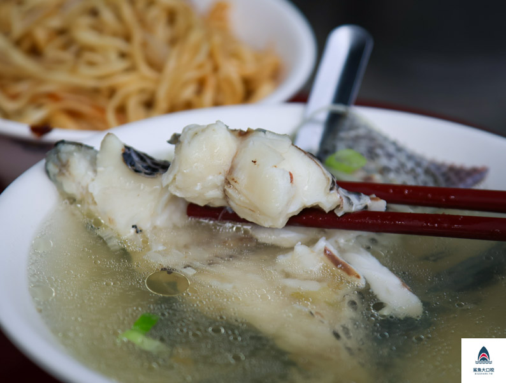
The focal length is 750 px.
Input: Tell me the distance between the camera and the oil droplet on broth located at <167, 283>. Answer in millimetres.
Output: 214 millimeters
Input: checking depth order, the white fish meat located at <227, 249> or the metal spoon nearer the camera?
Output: the white fish meat
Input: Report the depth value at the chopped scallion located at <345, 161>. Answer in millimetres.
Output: 261 millimeters
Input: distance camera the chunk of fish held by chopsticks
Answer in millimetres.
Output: 204 millimeters
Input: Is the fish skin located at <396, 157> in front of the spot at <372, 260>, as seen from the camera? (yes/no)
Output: no
